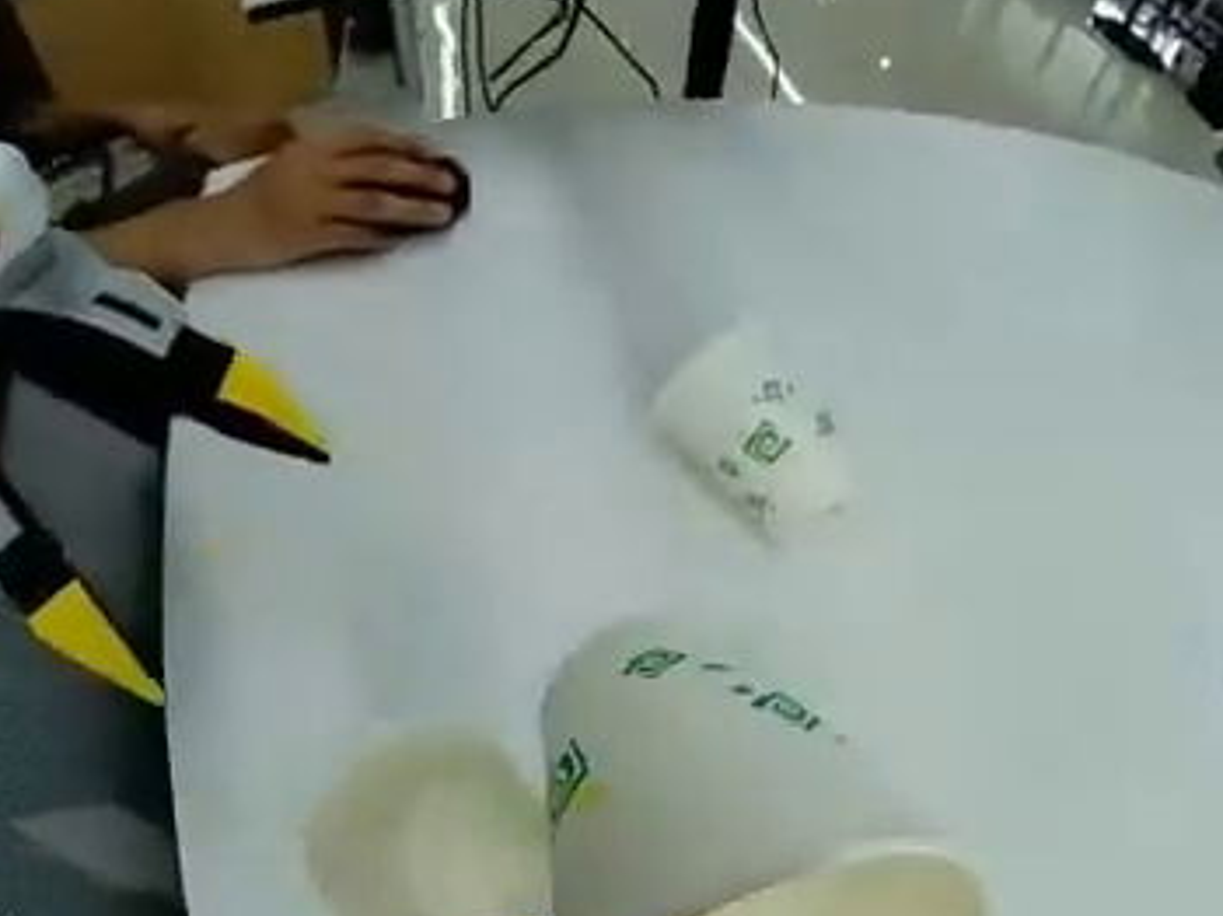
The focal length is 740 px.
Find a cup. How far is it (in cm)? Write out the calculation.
Pixel: (732, 407)
Edge pixels: (689, 357), (824, 513)
Span in pixels = sqrt((824 - 689)^2 + (513 - 357)^2) = 206 px
Real span: about 8.8 cm
Distance from the camera = focal length * real span / span in pixels = 740 * 8.8 / 206 = 31.6 cm
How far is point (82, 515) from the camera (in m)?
0.30
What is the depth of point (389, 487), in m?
0.34
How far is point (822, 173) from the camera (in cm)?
44.8
